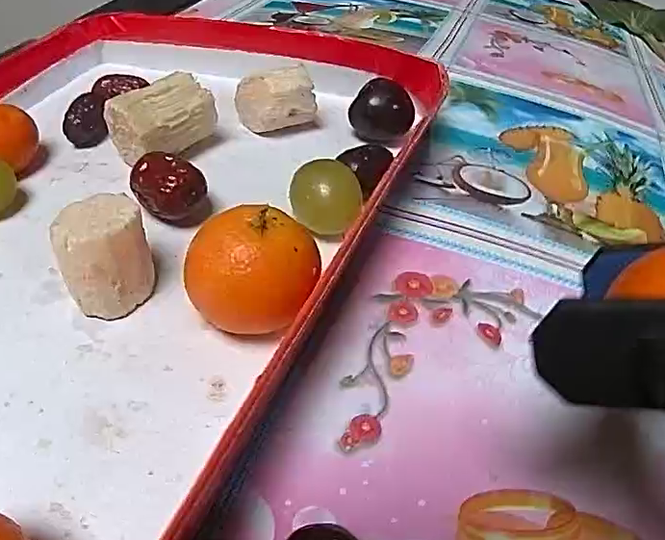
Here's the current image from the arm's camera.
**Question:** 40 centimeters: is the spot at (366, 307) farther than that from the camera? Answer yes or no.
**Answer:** No

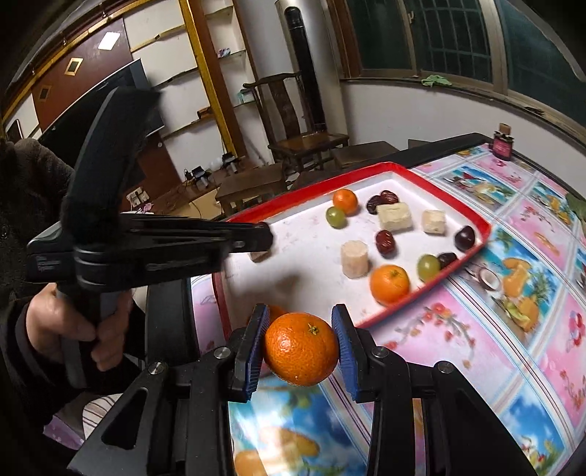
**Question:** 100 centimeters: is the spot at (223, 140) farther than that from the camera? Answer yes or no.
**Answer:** Yes

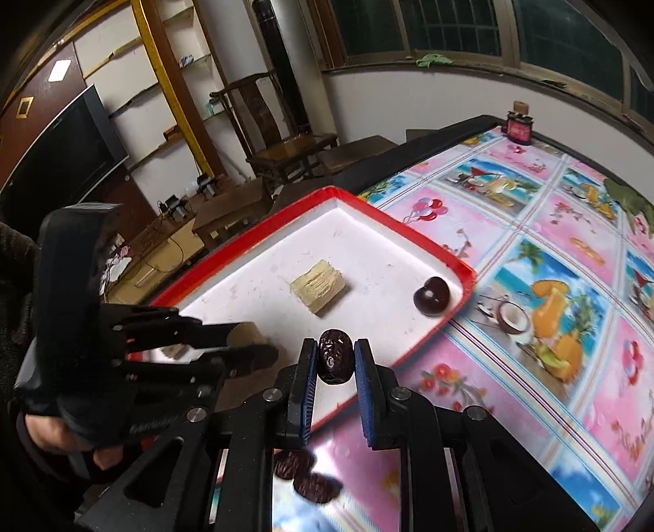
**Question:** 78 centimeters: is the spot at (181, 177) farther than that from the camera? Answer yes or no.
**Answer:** Yes

